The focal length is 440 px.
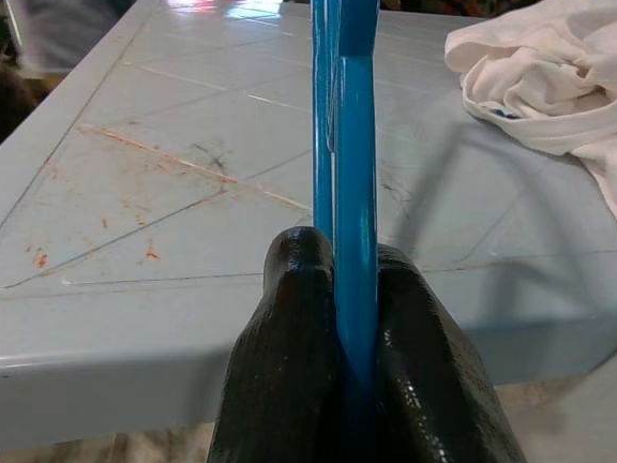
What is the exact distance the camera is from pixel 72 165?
23.0cm

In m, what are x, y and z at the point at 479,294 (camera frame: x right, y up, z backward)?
(0.070, -0.026, -0.178)

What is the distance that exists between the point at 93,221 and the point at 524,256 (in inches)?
7.69

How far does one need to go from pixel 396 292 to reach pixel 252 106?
0.276m

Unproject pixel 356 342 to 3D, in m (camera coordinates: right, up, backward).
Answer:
(0.007, -0.016, -0.062)

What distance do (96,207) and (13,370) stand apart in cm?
8.2

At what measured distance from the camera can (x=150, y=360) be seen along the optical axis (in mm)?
145

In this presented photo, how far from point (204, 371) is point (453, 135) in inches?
9.37

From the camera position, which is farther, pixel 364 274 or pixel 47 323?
pixel 47 323

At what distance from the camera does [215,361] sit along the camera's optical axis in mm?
148

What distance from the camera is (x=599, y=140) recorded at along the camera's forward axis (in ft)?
0.876

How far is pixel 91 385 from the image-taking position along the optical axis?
14.9 cm

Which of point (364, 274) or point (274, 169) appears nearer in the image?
point (364, 274)

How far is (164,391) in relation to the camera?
153 millimetres

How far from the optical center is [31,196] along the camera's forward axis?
0.205m

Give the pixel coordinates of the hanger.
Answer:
[347, 162]

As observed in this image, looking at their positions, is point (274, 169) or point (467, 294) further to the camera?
point (274, 169)

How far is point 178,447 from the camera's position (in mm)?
852
